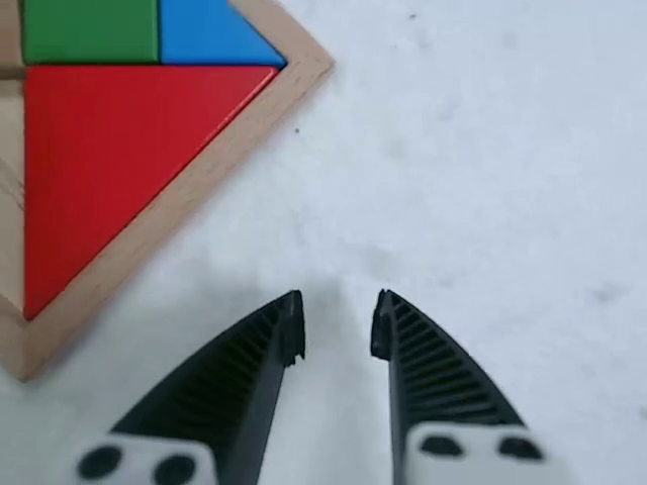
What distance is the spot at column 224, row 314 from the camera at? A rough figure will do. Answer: 5 in.
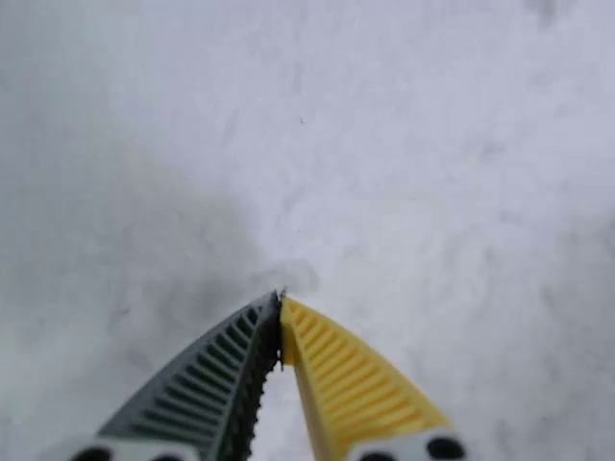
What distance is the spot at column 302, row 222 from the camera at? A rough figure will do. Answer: 6 in.
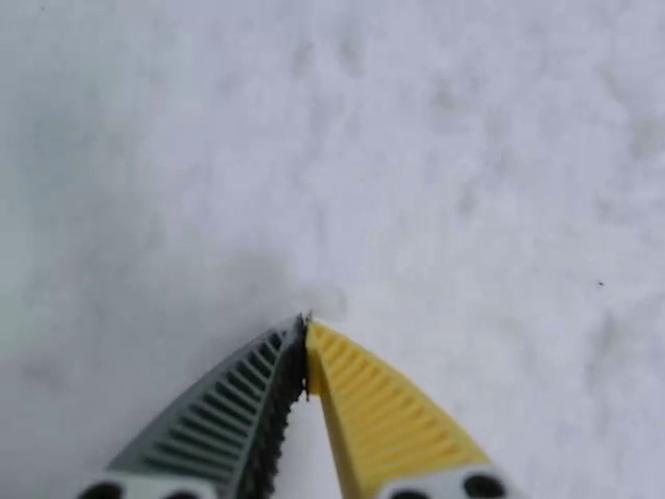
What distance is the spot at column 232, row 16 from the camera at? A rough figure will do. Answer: 6 in.
